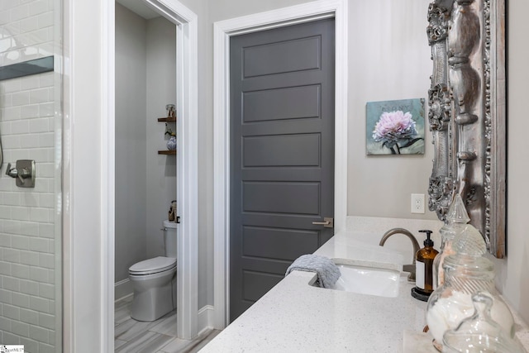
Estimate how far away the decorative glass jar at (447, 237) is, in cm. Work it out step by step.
Edges: (458, 193), (435, 289)
Actual span ≈ 21.5 cm
Span in the image = √((458 − 435)² + (289 − 193)²) = 99 px
Focal length ≈ 330 px
Depth = focal length × actual span ÷ span in the image = 330 × 21.5 ÷ 99 = 71.7 cm
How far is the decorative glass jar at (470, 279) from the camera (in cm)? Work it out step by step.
Edges: (469, 224), (509, 336)
Actual span ≈ 19.3 cm
Span in the image = √((509 − 469)² + (336 − 224)²) = 119 px
Depth = focal length × actual span ÷ span in the image = 330 × 19.3 ÷ 119 = 53.5 cm
